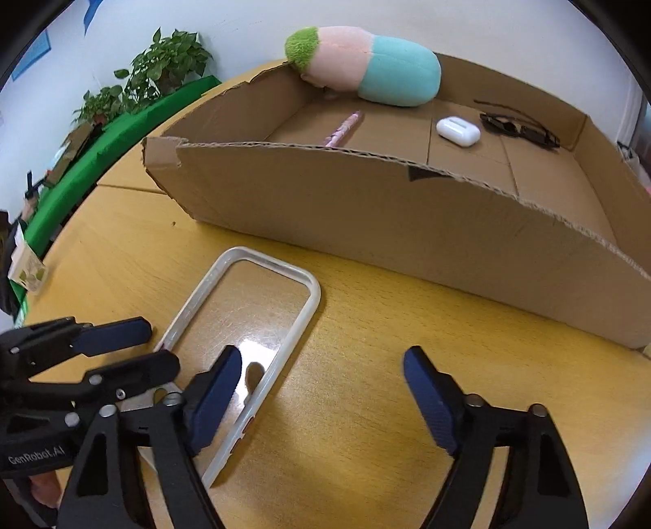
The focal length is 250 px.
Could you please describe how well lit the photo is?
The scene is brightly lit, with a glare reflecting off the clear surface on the table.
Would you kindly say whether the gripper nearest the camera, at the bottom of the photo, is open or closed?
It is open
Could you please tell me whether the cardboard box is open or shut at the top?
Open at the top
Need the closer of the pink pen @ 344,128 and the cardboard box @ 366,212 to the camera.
The cardboard box
